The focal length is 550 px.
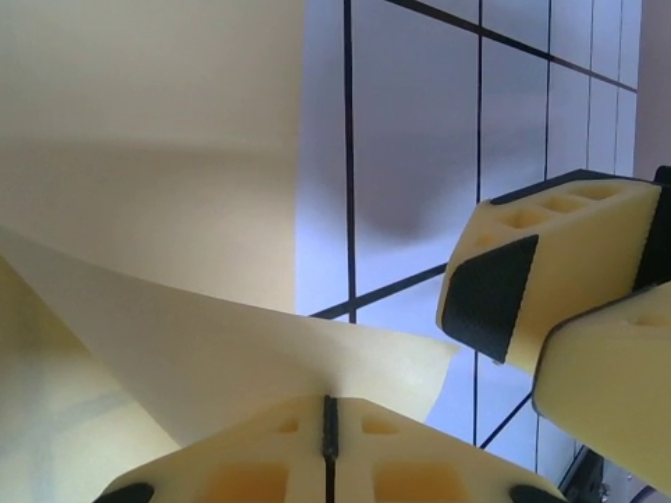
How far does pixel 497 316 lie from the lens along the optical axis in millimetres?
119

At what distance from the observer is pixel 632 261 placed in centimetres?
12.4

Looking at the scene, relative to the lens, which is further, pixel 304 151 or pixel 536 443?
pixel 536 443

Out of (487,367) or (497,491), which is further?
(487,367)

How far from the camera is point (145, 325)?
0.12m

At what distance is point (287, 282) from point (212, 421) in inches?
1.67

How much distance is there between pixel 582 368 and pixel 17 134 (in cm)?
10.3

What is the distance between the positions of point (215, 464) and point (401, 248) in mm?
139

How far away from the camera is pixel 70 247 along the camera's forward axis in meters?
0.10

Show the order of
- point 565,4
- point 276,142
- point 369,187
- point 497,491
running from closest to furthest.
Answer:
point 497,491
point 276,142
point 369,187
point 565,4

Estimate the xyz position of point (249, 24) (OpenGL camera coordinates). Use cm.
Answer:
(-2.1, 5.6, -13.2)

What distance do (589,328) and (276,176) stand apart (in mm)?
87

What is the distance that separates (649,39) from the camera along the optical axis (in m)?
0.55

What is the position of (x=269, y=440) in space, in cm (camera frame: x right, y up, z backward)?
(-0.9, -2.6, -7.7)

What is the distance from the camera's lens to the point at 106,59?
0.10 meters

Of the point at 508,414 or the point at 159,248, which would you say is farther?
the point at 508,414

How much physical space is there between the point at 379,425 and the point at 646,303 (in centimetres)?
4.7

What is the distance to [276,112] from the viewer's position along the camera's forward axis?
14.3 cm

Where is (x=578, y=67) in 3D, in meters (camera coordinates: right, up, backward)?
(0.165, 0.125, -0.370)

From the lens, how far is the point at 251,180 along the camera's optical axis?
0.14m

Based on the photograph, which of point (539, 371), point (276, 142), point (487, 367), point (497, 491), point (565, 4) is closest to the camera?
point (497, 491)

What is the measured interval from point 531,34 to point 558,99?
0.206ft

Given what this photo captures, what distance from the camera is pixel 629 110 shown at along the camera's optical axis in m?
0.52
